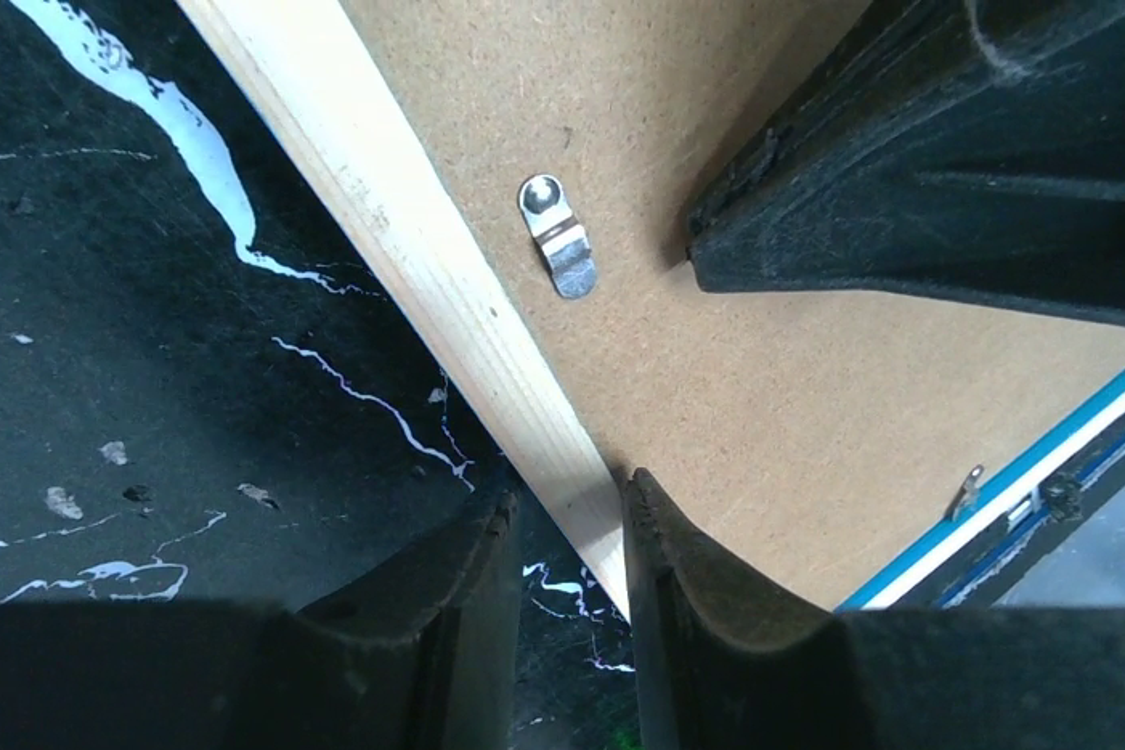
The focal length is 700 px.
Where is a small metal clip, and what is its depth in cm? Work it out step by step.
Position in the image: (554, 228)
Edges: (532, 177), (586, 293)
Apparent size = sqrt((586 - 532)^2 + (293 - 177)^2) = 128 px
Physical size: about 2.2 cm
Depth = focal length * physical size / apparent size = 700 * 2.2 / 128 = 12.0 cm
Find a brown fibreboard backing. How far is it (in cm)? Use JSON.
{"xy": [809, 410], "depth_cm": 17.2}
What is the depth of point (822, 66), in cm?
10.1
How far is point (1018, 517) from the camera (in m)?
0.33
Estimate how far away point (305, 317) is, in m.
0.11
